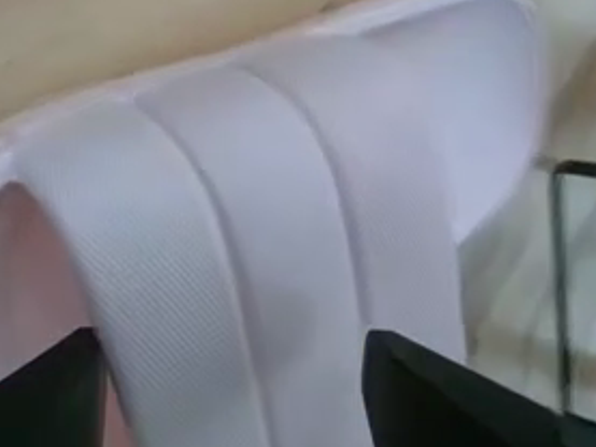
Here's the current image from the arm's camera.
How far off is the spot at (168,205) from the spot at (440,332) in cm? 7 cm
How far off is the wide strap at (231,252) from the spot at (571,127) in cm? 32 cm
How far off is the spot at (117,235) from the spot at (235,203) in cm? 2 cm
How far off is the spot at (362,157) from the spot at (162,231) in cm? 4 cm
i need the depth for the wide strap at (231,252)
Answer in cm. 11 cm
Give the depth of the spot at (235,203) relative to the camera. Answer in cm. 11 cm
